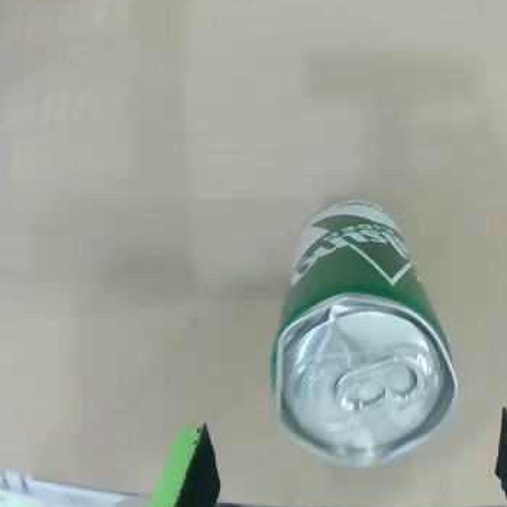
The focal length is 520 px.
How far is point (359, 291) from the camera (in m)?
0.135
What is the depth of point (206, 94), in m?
0.243
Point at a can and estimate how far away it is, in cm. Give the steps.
Position in the image: (364, 380)
Opposite edges: (273, 369), (429, 303)
Apparent size = √((429 - 273)² + (369 - 303)²) = 169 px
True size ≈ 4.6 cm
Distance = focal length · true size / apparent size = 520 · 4.6 / 169 = 14.2 cm
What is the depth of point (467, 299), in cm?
26.9
